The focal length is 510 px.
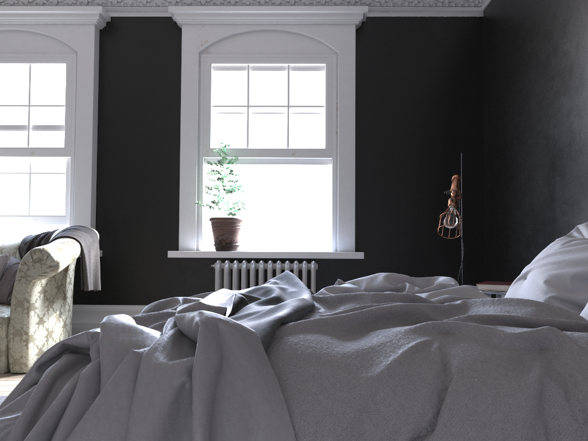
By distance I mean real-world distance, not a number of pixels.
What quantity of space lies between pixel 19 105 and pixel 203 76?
2005 mm

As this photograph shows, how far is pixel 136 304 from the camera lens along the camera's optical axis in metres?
5.45

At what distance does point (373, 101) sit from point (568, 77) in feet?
6.93

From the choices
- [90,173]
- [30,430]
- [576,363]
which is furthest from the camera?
[90,173]

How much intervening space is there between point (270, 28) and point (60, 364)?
4732 mm

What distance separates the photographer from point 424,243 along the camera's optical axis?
543cm

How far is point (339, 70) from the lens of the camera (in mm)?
5365

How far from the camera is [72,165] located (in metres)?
5.40

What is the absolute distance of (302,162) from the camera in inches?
213

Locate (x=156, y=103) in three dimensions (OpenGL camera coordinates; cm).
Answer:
(-149, 138, -552)

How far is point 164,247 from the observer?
5.47m

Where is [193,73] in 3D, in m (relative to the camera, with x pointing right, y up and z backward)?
(-1.07, 1.66, -5.38)

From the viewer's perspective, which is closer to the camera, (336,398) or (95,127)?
(336,398)

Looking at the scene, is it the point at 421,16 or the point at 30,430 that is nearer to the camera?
the point at 30,430

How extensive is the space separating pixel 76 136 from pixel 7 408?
4.56m

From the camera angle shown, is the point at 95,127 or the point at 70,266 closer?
the point at 70,266

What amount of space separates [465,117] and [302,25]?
6.55ft

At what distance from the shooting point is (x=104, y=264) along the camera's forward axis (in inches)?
215

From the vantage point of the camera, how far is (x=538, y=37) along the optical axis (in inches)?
166

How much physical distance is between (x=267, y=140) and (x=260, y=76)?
0.70 meters

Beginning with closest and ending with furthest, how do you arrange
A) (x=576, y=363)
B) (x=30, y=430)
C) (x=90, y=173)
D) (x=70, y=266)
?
(x=30, y=430)
(x=576, y=363)
(x=70, y=266)
(x=90, y=173)

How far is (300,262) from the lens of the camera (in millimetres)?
5438

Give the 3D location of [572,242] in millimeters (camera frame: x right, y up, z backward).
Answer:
(1402, -60, -2561)
